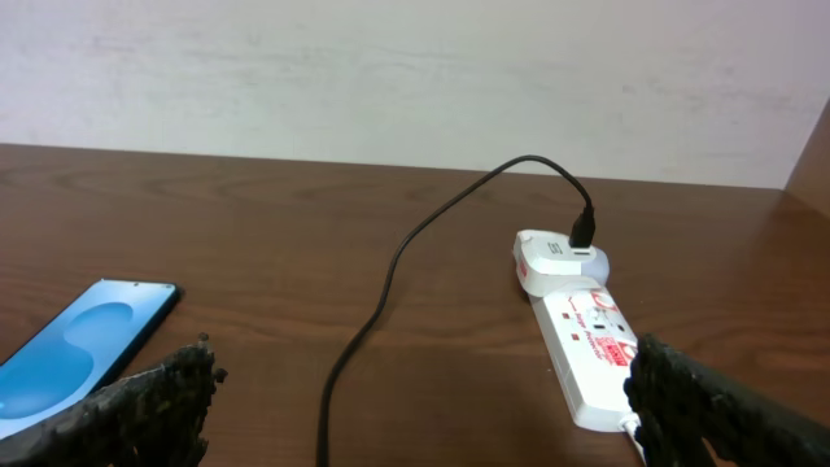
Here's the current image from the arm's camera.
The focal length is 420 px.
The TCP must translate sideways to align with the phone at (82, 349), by 23 cm to the left.
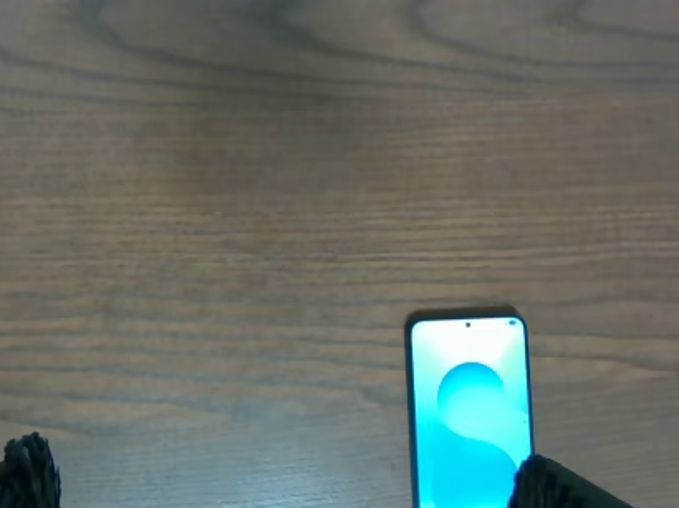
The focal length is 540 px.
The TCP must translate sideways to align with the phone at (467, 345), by 11 cm to the right.
